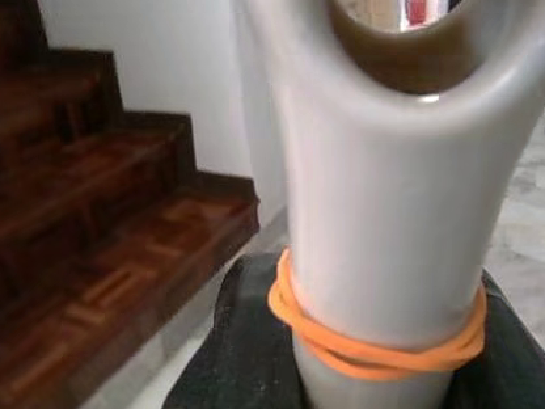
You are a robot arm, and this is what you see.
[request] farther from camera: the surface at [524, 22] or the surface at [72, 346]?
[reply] the surface at [72, 346]
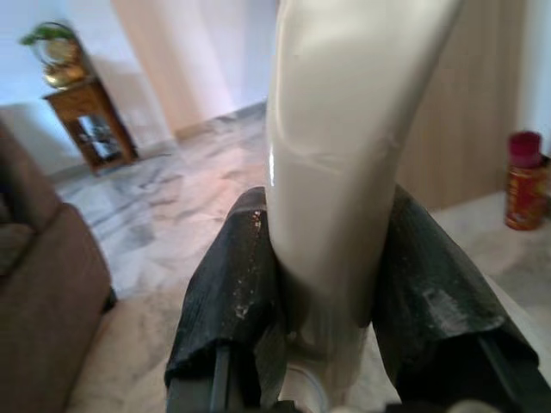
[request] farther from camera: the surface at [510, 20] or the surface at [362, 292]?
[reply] the surface at [510, 20]
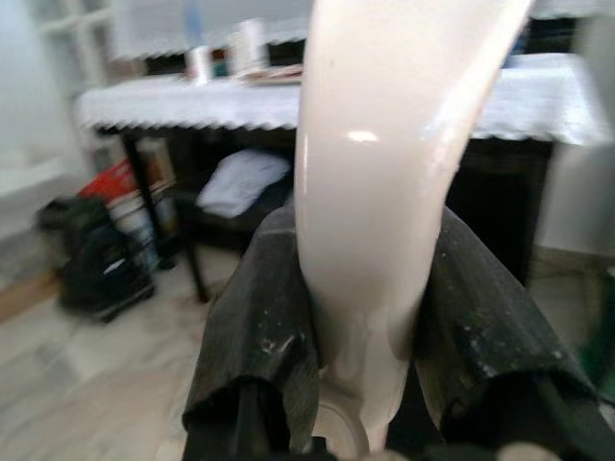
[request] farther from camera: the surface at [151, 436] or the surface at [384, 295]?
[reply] the surface at [151, 436]
